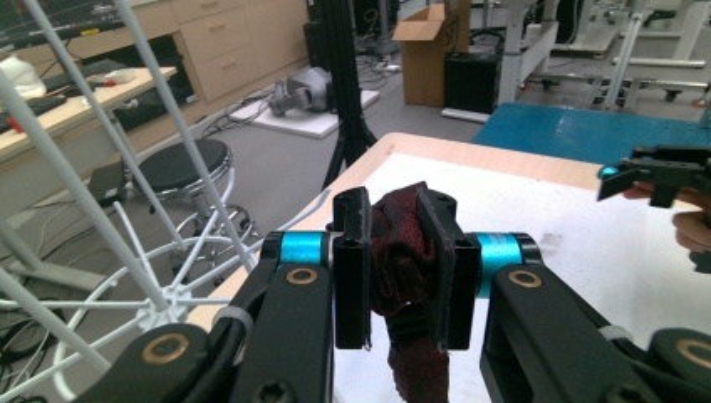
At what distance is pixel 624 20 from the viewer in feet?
10.902

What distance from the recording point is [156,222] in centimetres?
180.5

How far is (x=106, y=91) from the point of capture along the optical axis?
4.302 ft

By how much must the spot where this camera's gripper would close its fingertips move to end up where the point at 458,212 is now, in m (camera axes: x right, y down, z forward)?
(0.141, 0.008, 0.419)

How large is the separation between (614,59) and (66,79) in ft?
11.315

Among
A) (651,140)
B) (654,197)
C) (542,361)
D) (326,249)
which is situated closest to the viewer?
(542,361)

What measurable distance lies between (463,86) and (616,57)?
1524 mm

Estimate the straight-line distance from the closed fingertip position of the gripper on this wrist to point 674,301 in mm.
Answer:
429

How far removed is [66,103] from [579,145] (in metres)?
1.893

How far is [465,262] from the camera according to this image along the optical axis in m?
0.081

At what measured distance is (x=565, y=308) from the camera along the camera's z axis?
0.064 metres

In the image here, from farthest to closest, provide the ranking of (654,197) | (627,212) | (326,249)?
(627,212) → (654,197) → (326,249)

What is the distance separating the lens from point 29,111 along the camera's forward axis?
0.414 ft

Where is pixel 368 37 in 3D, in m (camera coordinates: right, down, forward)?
(0.122, -1.635, 3.629)

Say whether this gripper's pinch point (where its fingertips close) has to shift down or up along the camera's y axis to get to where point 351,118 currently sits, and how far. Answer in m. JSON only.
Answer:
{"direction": "up", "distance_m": 0.350}

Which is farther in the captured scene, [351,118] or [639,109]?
[639,109]

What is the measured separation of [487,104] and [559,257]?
191.6cm

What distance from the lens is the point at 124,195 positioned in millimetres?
1932

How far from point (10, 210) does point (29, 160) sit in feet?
0.668

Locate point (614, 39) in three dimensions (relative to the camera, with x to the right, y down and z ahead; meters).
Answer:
(2.197, -1.376, 3.065)

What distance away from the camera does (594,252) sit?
0.441 m

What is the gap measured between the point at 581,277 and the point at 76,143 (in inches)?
74.14

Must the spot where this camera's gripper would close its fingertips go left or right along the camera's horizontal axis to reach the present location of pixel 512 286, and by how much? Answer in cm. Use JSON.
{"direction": "right", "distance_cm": 2.1}

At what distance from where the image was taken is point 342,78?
141.4cm

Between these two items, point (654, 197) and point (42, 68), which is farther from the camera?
point (42, 68)

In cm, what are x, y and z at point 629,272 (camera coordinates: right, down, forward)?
(31.2, 8.1, 41.1)

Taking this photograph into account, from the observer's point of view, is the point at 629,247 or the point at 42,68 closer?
the point at 629,247
